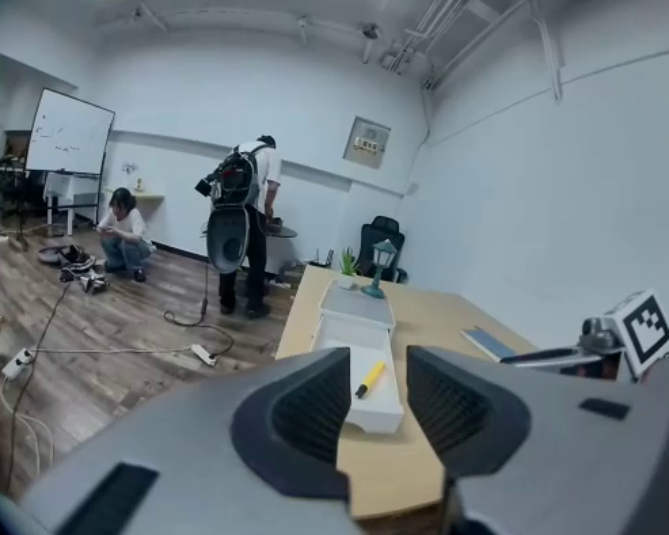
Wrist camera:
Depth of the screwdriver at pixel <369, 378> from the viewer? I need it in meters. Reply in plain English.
Relative to the camera, the screwdriver at pixel <369, 378> sits at a depth of 0.39 meters.

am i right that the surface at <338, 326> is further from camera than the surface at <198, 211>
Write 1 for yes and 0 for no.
0

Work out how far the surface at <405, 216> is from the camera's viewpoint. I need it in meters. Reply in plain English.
The surface at <405, 216> sits 2.32 meters from the camera.

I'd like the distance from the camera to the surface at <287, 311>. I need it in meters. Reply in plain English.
Along the camera's viewing axis, the surface at <287, 311> is 2.07 meters out.

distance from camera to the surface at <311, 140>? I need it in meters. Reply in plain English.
Looking through the camera, the surface at <311, 140> is about 2.13 meters away.

